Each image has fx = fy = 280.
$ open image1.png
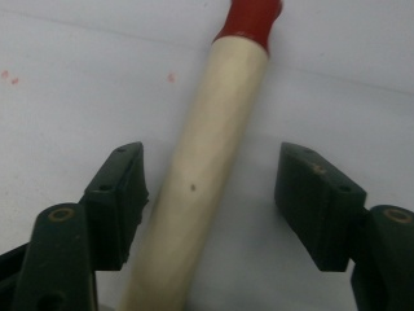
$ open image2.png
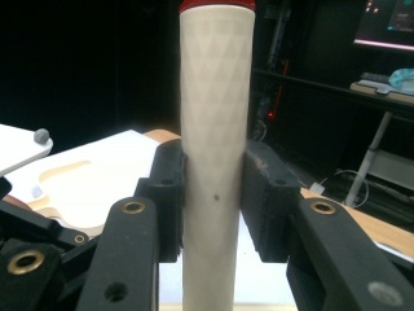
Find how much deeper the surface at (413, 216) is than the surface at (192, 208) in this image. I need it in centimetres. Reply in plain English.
About 163.0 cm further away.
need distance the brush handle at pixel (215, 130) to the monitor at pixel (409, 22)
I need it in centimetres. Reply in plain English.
196.1 cm or so.
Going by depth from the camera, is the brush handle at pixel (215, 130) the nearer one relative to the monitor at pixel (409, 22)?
yes
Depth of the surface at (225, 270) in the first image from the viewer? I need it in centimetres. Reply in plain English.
The camera is 10.9 cm from the surface at (225, 270) in the first image.
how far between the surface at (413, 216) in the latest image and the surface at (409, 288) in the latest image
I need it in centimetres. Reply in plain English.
Best guess: 207.3 cm.
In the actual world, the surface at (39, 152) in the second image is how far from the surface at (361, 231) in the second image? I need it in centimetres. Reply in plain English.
11.1 cm
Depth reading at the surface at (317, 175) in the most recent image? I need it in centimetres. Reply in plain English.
Approximately 188.0 cm.
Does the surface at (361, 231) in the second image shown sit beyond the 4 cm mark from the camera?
yes
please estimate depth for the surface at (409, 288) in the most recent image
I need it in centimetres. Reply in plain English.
That's 5.1 cm.
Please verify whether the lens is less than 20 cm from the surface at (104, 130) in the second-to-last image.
yes
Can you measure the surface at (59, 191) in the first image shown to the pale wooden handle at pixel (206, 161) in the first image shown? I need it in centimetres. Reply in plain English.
About 6.3 cm.
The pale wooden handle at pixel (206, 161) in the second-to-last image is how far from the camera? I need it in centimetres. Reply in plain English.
The depth is 10.2 cm.
